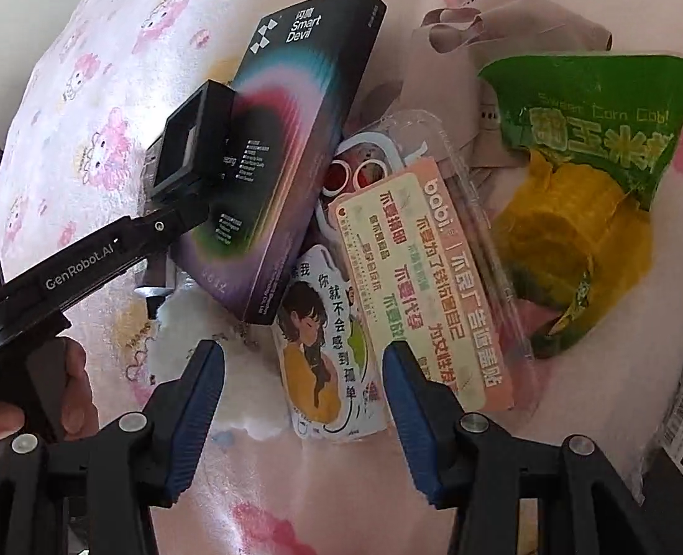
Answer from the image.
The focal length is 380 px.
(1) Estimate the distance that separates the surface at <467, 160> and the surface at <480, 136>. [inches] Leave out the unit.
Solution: 0.6
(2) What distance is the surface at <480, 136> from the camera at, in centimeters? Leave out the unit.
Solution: 16.7
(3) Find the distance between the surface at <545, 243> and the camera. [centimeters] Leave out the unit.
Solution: 13.8
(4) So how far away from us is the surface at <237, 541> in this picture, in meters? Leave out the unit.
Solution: 0.193
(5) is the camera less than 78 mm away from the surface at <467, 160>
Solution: no
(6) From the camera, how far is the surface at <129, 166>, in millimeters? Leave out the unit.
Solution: 276
